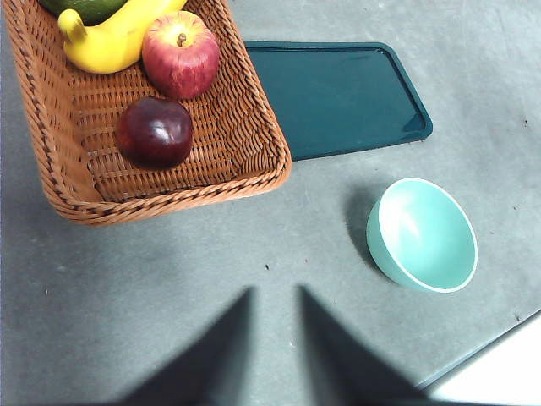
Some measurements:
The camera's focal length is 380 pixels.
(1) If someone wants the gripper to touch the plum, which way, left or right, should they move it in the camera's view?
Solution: left
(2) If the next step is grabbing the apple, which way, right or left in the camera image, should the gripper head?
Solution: left
